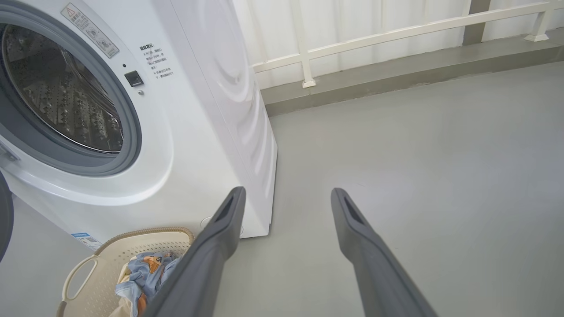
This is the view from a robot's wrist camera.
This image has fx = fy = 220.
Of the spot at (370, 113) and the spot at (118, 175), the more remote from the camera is the spot at (370, 113).
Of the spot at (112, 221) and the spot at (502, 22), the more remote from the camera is the spot at (502, 22).
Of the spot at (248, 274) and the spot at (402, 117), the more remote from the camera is the spot at (402, 117).
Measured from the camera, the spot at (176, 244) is 527 millimetres away.
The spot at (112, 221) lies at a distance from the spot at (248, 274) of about 366 millimetres.
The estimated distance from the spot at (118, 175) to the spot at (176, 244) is 207 millimetres.
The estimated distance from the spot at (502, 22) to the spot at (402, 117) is 732 millimetres.
